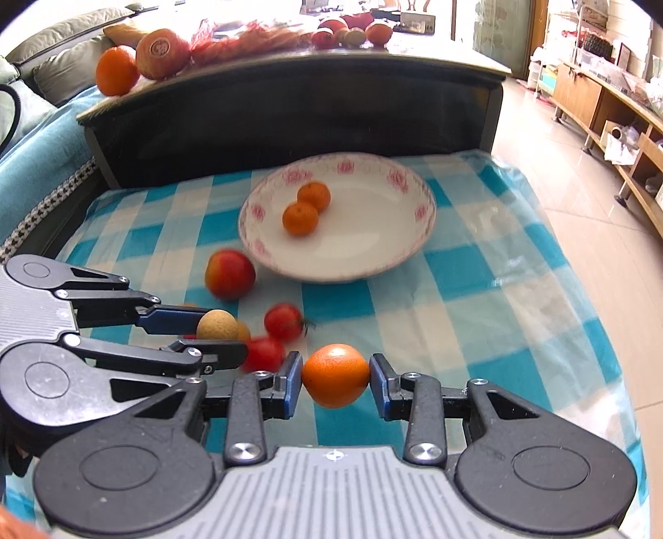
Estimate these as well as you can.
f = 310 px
**the spot at pixel x=551, y=171 further than 0.5 metres from cam**
Yes.

**If I'm looking through this camera, how far away is the spot at pixel x=552, y=428 (m)? Roughly is fine.**
The estimated depth of the spot at pixel x=552, y=428 from the camera is 0.06 metres.

**how far away is the spot at pixel x=448, y=239 from the spot at pixel x=552, y=428
[m] Roughly is fine.**
A string stretched from the spot at pixel x=552, y=428 to the spot at pixel x=448, y=239 would measure 0.24 metres.

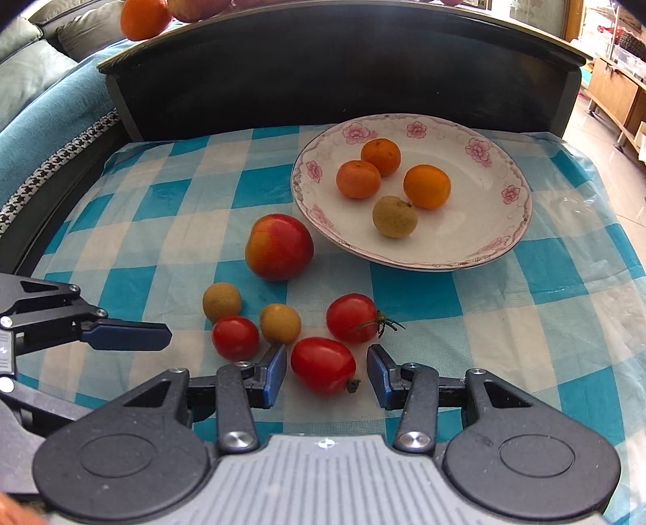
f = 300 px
**the spot at pixel x=218, y=117 further than 0.6 metres from cam**
No.

**If I'm looking through this camera, how far away is the spot at pixel x=300, y=179 (m)? Roughly is fine.**
The estimated depth of the spot at pixel x=300, y=179 from the camera is 0.21 metres.

**how far away is the spot at pixel x=212, y=95 from the spot at pixel x=469, y=209
[m] Roughly is fine.**
A string stretched from the spot at pixel x=469, y=209 to the spot at pixel x=212, y=95 would measure 0.31 metres.

